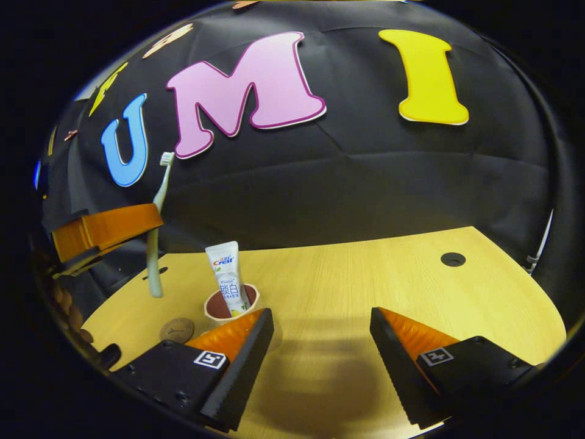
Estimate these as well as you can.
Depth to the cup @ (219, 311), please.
The camera is 0.218 meters from the cup @ (219, 311).
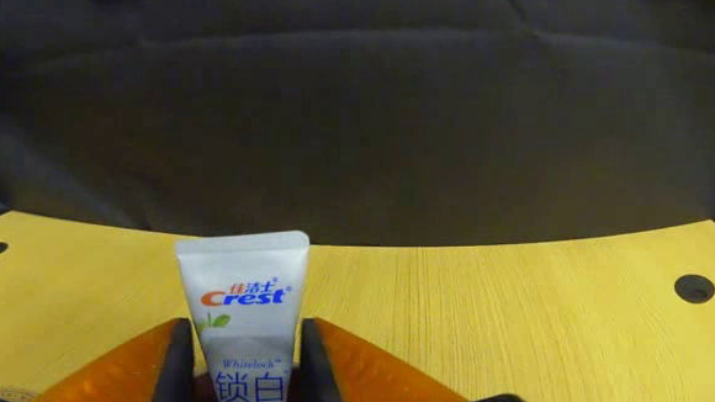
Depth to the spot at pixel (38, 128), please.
The camera is 0.359 meters from the spot at pixel (38, 128).
